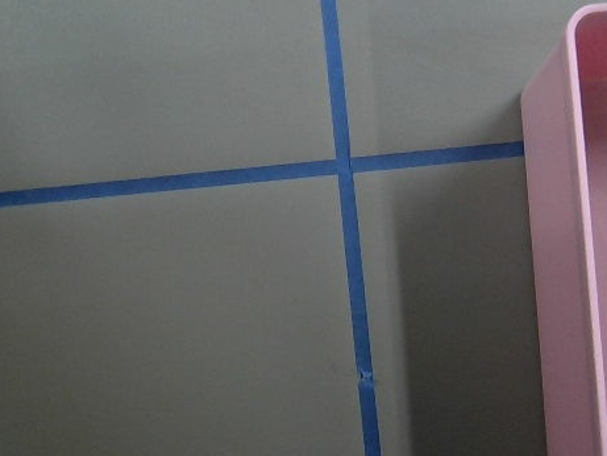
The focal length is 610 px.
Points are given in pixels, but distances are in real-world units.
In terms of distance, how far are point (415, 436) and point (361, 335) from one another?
72 millimetres

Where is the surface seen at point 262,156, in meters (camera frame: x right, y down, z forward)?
(-0.026, -0.046, 0.394)

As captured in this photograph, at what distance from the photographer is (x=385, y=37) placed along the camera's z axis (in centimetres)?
39.4

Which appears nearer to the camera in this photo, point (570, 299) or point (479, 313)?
point (570, 299)

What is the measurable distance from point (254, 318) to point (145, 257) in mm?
80

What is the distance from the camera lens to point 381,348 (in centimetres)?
38.6

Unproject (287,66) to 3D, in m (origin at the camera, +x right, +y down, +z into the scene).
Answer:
(-0.010, -0.104, 0.396)

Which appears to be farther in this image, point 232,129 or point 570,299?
point 232,129

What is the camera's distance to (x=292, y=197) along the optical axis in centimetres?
39.2

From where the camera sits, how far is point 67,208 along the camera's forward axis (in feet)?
1.307

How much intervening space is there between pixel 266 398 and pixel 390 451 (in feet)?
0.277

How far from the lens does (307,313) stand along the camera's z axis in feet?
1.276

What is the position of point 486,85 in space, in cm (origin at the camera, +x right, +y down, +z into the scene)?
(11.6, -9.1, 38.9)

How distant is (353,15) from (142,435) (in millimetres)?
301

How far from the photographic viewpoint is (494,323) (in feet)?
1.257

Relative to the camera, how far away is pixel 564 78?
297mm

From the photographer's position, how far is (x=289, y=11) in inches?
15.64

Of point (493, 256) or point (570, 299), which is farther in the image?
point (493, 256)

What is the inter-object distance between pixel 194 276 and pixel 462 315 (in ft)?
0.565

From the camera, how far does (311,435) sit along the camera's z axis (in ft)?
1.265

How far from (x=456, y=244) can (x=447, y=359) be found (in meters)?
0.072
